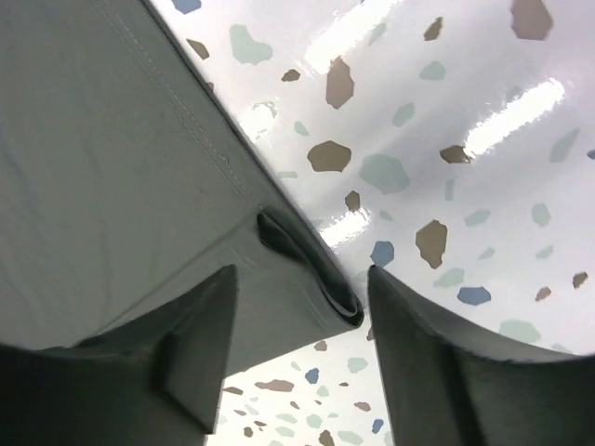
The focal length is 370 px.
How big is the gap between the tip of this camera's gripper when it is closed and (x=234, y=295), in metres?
0.028

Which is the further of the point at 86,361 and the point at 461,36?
the point at 461,36

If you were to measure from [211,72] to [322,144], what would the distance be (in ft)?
0.209

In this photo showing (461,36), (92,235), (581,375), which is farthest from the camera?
(92,235)

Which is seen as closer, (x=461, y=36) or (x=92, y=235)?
(x=461, y=36)

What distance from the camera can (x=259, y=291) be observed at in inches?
8.93

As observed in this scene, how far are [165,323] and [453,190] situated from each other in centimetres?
13.6

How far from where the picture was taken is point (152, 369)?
0.065 metres

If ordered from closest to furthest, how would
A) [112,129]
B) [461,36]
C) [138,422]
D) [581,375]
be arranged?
[581,375]
[138,422]
[461,36]
[112,129]

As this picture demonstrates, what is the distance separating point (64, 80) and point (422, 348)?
227 millimetres

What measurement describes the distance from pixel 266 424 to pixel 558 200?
0.253m

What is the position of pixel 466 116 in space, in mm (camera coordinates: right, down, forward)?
(68, -47, 152)

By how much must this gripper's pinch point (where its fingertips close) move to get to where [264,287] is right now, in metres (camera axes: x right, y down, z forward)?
(-0.023, 0.018, 0.075)

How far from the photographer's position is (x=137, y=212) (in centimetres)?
22.7

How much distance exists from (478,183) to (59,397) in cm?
16.5

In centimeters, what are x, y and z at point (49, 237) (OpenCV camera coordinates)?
(-18.5, 0.6, 26.1)

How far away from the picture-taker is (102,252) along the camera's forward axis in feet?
0.828

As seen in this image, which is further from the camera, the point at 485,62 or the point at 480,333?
the point at 485,62

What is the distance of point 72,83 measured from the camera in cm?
19.9

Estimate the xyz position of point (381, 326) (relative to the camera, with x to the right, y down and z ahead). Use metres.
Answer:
(0.025, 0.032, 0.120)

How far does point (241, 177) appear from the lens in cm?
19.5

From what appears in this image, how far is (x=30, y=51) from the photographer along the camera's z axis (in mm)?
198

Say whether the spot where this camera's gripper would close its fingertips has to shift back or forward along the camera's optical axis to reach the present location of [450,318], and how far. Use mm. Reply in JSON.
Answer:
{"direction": "back", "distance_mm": 60}

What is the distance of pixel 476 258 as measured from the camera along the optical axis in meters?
0.178

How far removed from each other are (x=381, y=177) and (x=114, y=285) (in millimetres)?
208

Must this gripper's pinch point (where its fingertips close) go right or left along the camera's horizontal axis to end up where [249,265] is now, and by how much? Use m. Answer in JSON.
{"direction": "left", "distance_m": 0.032}

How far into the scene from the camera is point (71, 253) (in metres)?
0.263
